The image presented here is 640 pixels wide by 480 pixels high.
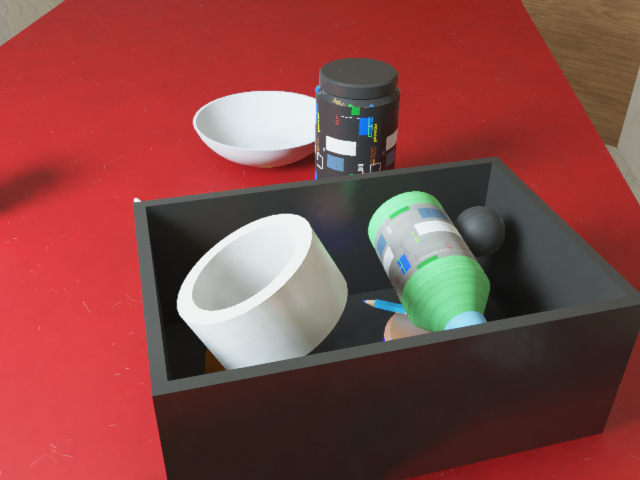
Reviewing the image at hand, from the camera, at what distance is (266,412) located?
38.6 cm

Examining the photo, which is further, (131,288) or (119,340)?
(131,288)

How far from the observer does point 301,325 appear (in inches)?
15.95

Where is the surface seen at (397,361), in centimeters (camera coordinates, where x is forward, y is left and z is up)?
(39.2, -4.4, -6.9)

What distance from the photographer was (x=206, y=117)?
2.775ft

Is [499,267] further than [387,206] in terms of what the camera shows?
Yes

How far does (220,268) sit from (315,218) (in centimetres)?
11.8

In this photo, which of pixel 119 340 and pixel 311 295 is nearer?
pixel 311 295

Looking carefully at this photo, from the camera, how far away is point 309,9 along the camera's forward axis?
53.32 inches

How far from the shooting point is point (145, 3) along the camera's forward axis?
1378 millimetres

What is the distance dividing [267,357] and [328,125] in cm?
31.5

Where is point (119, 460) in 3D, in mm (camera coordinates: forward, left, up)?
(468, 136, -149)

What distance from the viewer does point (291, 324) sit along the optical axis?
1.317 feet

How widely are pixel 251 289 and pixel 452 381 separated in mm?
153

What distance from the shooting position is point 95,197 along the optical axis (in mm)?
754

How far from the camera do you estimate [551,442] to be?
480mm

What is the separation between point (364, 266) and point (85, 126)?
491 mm
